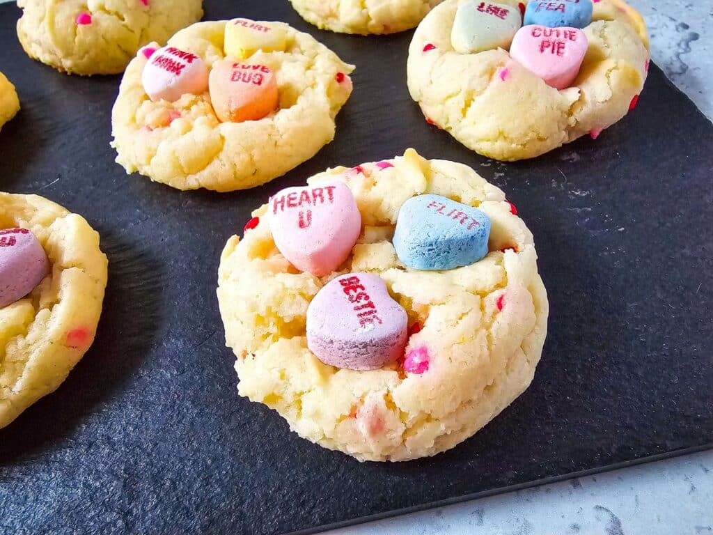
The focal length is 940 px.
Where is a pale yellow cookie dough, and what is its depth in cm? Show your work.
Position in the image: (428, 297)
Edges: (234, 352), (545, 295)
Apparent size = √((545 − 234)² + (352 − 295)²) = 316 px
Real size ≈ 5.9 cm
Depth = focal length × real size ÷ apparent size = 940 × 5.9 ÷ 316 = 17.6 cm
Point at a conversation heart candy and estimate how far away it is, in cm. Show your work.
Position in the image: (356, 323)
Edges: (309, 305), (405, 343)
Apparent size = √((405 − 309)² + (343 − 305)²) = 103 px
Real size ≈ 1.8 cm
Depth = focal length × real size ÷ apparent size = 940 × 1.8 ÷ 103 = 16.4 cm
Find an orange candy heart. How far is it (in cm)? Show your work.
Position in the image: (242, 90)
Edges: (208, 83), (278, 99)
Apparent size = √((278 − 208)² + (99 − 83)²) = 72 px
Real size ≈ 1.6 cm
Depth = focal length × real size ÷ apparent size = 940 × 1.6 ÷ 72 = 20.9 cm
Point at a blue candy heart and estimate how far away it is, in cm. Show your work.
Position in the image: (440, 233)
Edges: (394, 232), (489, 235)
Apparent size = √((489 − 394)² + (235 − 232)²) = 95 px
Real size ≈ 1.8 cm
Depth = focal length × real size ÷ apparent size = 940 × 1.8 ÷ 95 = 17.8 cm
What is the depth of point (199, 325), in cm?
20.0
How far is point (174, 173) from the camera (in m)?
0.214
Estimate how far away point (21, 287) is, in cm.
19.1
